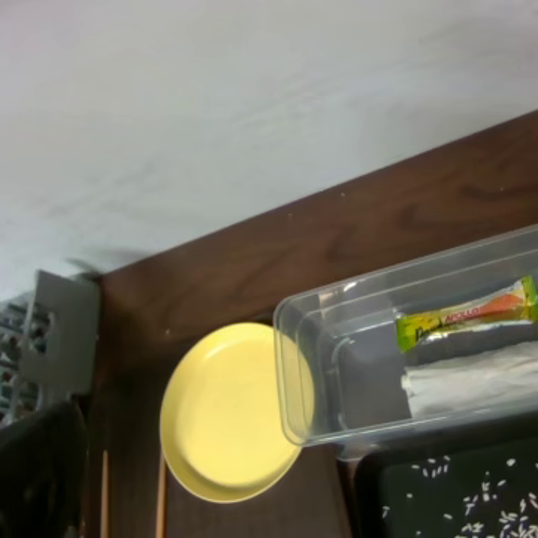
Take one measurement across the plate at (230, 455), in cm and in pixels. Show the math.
Real size ≈ 18.3 cm
Edges: (206, 336), (242, 500)
Size in pixels = √((242 − 206)² + (500 − 336)²) = 168 px
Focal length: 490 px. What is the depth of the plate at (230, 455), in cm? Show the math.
Depth = focal length × real size / size in pixels = 490 × 18.3 / 168 = 53.4 cm
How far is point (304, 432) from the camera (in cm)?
40.3
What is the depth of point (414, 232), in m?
0.544
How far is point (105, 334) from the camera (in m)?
0.664
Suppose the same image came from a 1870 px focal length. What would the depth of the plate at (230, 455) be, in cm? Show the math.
Depth = focal length × real size / size in pixels = 1870 × 18.3 / 168 = 203.7 cm
